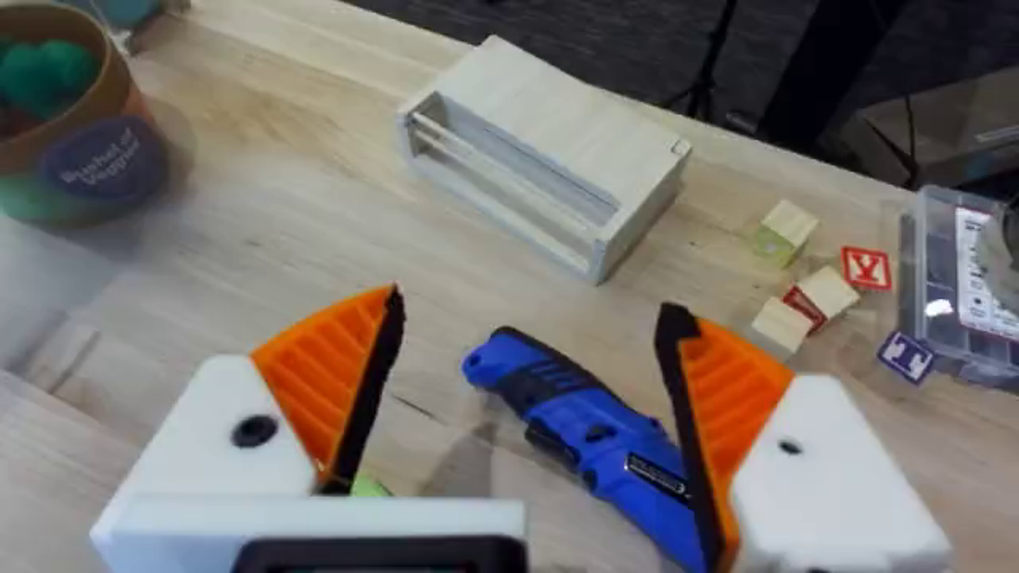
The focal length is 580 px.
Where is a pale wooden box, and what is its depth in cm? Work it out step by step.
Location: (518, 136)
Edge pixels: (495, 219), (582, 83)
Size in pixels = √((582 - 495)² + (219 - 83)²) = 161 px
True size ≈ 12.0 cm
Distance from the camera = focal length · true size / size in pixels = 580 · 12.0 / 161 = 43.2 cm
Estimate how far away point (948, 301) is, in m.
0.368
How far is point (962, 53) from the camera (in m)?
1.862
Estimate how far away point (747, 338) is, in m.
0.374
